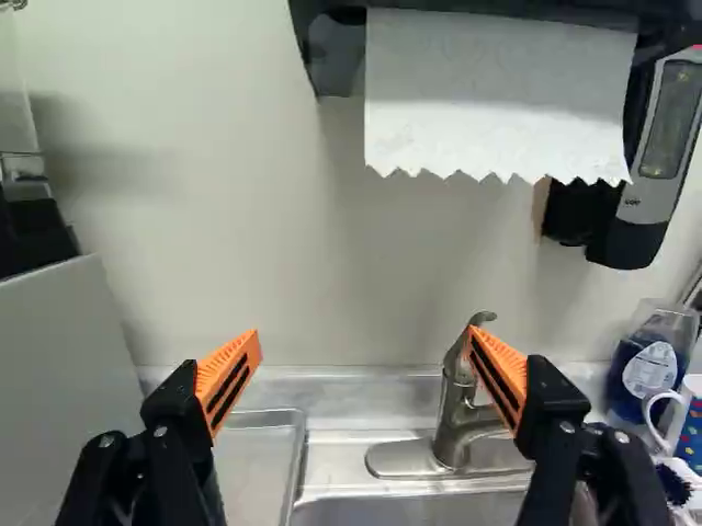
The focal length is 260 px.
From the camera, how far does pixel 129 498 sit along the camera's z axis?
3.87 inches

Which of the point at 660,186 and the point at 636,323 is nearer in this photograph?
the point at 660,186

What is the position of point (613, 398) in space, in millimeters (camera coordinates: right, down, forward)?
(451, 223, 458)

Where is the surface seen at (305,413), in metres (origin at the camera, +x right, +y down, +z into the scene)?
(-0.099, 0.250, 0.466)

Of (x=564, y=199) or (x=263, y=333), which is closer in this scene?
(x=564, y=199)

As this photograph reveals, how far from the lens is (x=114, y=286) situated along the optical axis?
0.416m

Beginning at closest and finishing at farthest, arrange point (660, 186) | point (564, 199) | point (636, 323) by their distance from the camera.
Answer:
point (660, 186) → point (564, 199) → point (636, 323)

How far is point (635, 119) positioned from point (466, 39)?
248 mm

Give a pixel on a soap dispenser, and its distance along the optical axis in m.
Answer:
[658, 143], 0.283 m

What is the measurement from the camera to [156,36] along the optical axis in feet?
1.029

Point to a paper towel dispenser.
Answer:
(461, 9)

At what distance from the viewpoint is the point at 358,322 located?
1.482 feet

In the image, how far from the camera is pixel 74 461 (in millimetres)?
290

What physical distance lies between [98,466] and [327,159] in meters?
0.364

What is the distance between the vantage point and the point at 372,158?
0.181 metres

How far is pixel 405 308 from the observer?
446 millimetres

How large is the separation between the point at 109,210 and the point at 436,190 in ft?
1.584

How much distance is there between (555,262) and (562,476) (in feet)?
1.420

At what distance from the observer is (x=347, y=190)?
1.257ft
